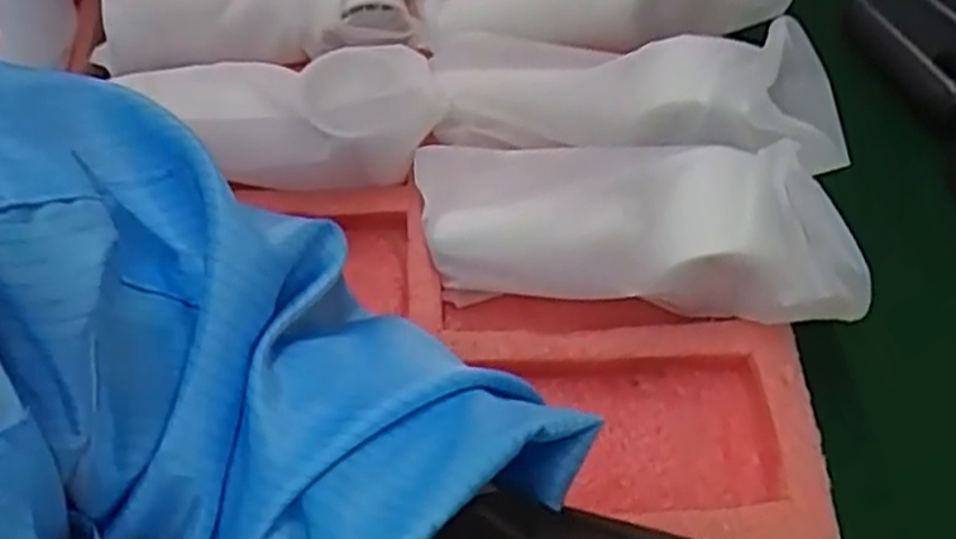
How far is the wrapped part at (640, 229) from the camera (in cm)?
37.7
